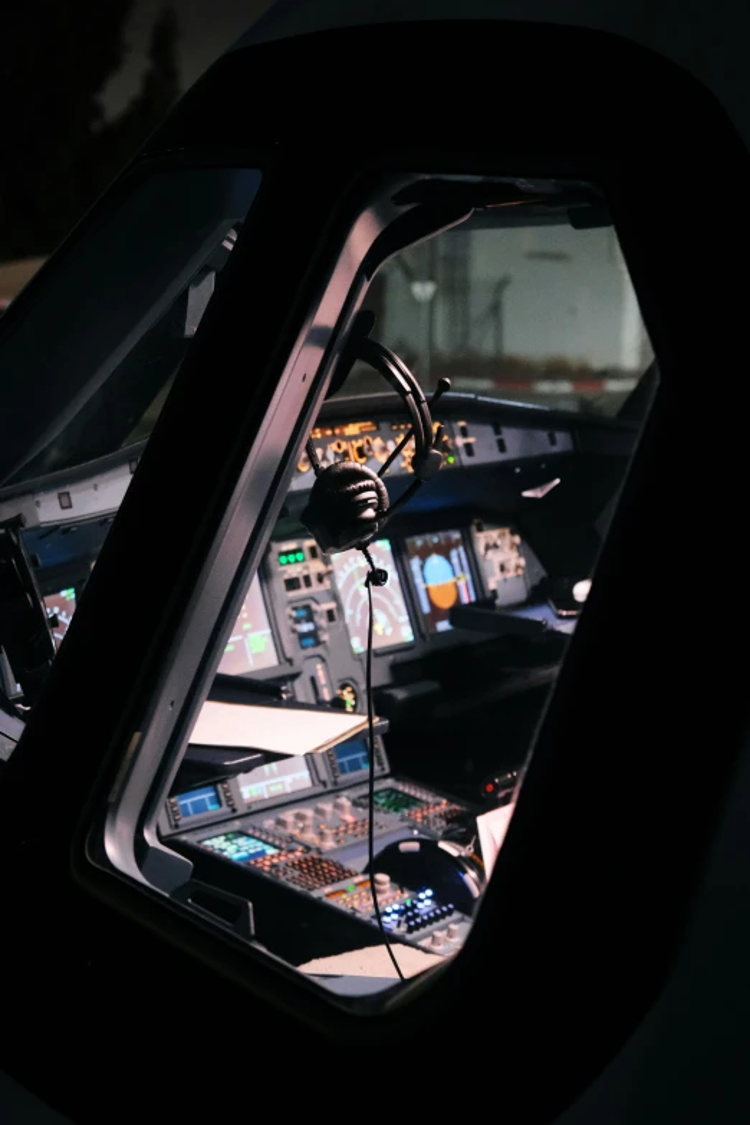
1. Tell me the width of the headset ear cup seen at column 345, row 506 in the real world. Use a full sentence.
The physical width of the headset ear cup seen at column 345, row 506 comes out to 0.07m.
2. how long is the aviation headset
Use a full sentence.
A ruler laid along the aviation headset would read about 0.19m.
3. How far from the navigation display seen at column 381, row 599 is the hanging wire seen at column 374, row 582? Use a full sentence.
distance from the hanging wire seen at column 374, row 582 to the navigation display seen at column 381, row 599 is roughly 1.13m
